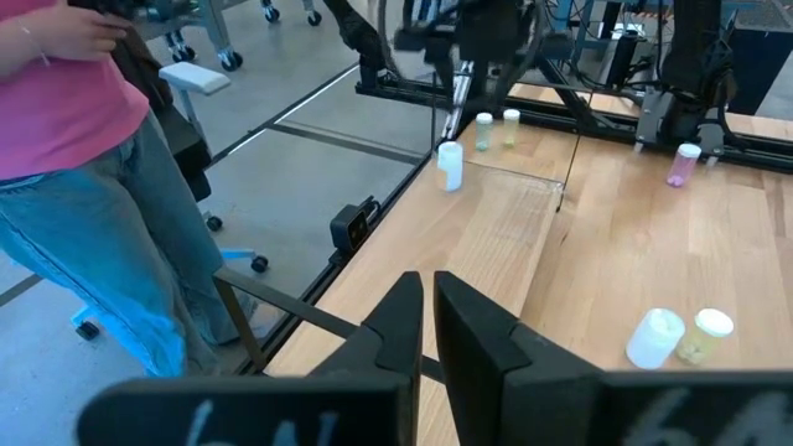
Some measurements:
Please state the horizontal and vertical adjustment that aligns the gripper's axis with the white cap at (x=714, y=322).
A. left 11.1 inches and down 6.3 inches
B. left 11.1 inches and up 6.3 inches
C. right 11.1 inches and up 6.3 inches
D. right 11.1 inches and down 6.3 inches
D
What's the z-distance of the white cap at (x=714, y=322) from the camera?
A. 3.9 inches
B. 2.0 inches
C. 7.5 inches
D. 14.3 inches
D
